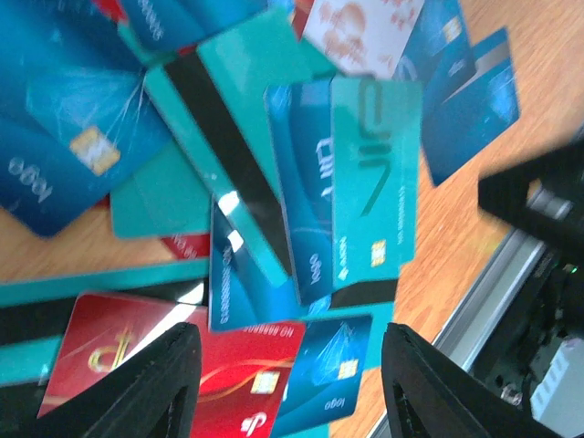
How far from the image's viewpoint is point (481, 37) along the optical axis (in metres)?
0.183

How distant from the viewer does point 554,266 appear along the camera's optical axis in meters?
0.244

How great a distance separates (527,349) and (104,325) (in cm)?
26.3

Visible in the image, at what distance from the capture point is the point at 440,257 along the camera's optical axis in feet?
0.642

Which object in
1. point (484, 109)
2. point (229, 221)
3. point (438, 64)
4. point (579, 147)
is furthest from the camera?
point (484, 109)

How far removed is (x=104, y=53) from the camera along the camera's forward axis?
9.6 cm

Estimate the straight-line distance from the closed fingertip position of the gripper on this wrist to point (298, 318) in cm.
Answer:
5.3

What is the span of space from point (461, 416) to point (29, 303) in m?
0.111

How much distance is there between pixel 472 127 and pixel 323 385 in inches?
6.00

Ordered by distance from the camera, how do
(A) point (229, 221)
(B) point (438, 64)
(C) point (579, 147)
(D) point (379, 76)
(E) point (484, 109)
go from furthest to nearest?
1. (E) point (484, 109)
2. (B) point (438, 64)
3. (D) point (379, 76)
4. (A) point (229, 221)
5. (C) point (579, 147)

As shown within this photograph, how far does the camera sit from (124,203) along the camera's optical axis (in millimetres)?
107

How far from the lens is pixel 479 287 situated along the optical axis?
0.223 m

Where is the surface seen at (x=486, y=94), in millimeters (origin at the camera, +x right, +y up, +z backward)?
(107, 66, -192)

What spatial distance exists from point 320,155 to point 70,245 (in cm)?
8.9

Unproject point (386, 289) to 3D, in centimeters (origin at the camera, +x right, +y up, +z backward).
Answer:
(4.7, -3.6, -17.4)

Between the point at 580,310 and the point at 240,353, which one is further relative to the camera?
the point at 580,310

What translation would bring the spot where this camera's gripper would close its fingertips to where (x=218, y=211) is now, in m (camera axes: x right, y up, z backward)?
(-0.025, 0.036, -0.026)

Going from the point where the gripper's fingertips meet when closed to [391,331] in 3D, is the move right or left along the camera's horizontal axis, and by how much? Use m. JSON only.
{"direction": "right", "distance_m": 0.026}

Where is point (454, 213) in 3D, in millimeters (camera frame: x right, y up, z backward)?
(91, 2, -196)

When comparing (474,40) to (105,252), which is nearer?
(105,252)

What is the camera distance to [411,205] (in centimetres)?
17.2

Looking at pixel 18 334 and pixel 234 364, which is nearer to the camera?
pixel 18 334

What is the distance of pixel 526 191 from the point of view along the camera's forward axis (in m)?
0.110

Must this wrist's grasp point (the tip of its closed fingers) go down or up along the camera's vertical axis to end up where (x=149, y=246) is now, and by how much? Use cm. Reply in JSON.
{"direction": "up", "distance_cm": 2.4}

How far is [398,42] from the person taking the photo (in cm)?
15.1

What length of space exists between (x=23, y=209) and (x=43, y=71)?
36mm
